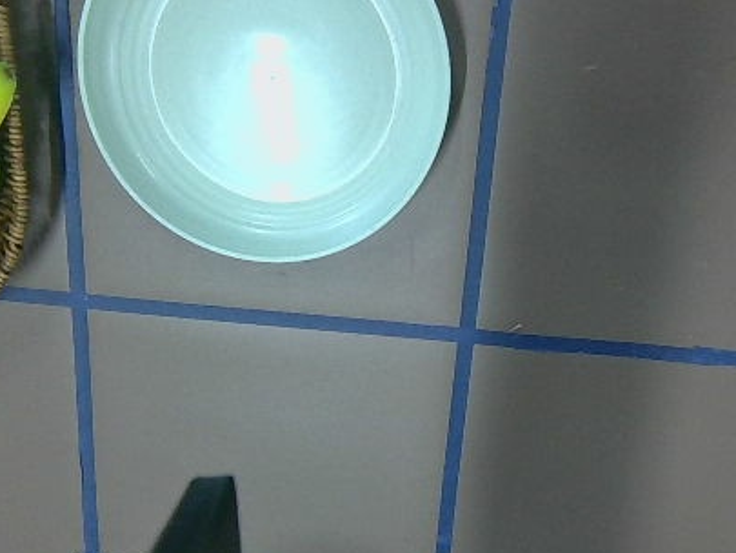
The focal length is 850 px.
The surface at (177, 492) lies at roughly 22 inches from the camera.
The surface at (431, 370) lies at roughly 20 inches from the camera.
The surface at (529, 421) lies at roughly 20 inches from the camera.
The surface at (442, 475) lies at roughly 21 inches from the camera.
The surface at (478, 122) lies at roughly 18 inches from the camera.
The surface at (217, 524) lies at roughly 5 inches from the camera.
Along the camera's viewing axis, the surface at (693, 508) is 21 inches out.
